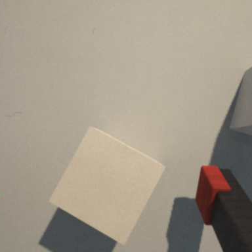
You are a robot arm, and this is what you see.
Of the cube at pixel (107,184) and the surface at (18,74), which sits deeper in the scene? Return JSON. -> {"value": "surface at (18,74)"}
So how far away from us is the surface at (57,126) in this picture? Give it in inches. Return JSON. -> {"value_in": 5.3}
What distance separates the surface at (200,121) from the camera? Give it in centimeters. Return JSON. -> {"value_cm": 13.1}
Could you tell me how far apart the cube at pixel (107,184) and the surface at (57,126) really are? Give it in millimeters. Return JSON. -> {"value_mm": 52}
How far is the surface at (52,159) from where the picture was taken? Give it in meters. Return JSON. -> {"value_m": 0.133}
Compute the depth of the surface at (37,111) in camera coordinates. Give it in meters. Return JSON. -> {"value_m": 0.135}
